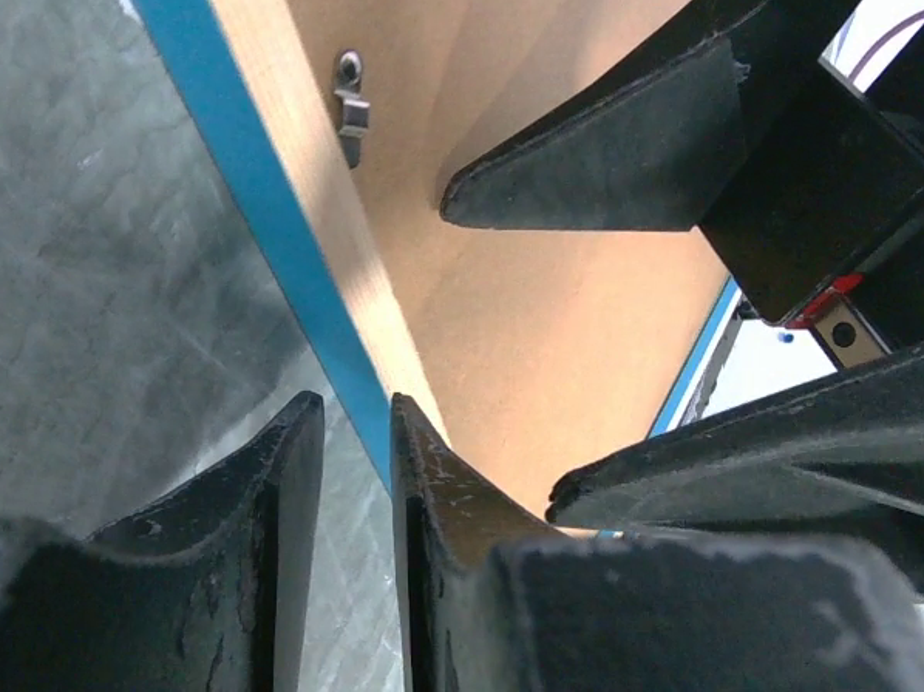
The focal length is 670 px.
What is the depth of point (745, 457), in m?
0.101
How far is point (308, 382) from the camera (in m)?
0.166
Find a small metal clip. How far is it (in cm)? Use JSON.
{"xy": [353, 124], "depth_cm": 13.5}
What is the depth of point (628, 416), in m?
0.348
